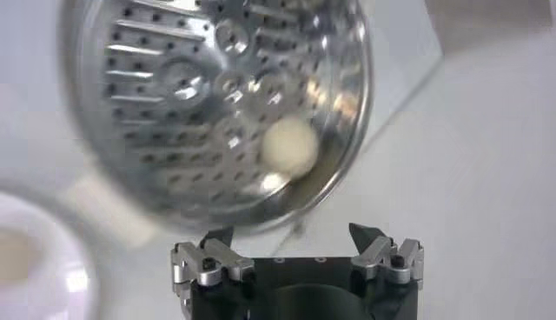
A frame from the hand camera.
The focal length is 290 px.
Of the spot at <301, 248> and the spot at <453, 38>, the camera is farther from the spot at <453, 38>.
Between the spot at <251, 247> and the spot at <160, 116>, the one closer to the camera is the spot at <160, 116>.
The distance from the camera to the spot at <287, 203> comes out to three hundred thirty-six millimetres.
Going straight from the spot at <160, 116> to the spot at <287, 203> covers one hundred sixty-eight millimetres.
Measured from the camera, the spot at <327, 60> is three hundred seventy-seven millimetres away.
distance from the spot at <453, 38> to the spot at <327, 60> is roughly five hundred sixty-three millimetres
The depth of the spot at <133, 110> is two hundred eighty-three millimetres.
